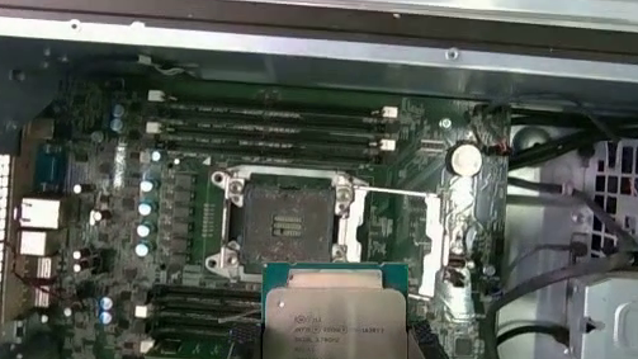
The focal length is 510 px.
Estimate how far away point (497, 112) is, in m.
0.33
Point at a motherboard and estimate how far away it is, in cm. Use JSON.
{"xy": [193, 182], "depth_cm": 32.9}
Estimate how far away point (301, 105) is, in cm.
33.0
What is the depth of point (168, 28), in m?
0.18
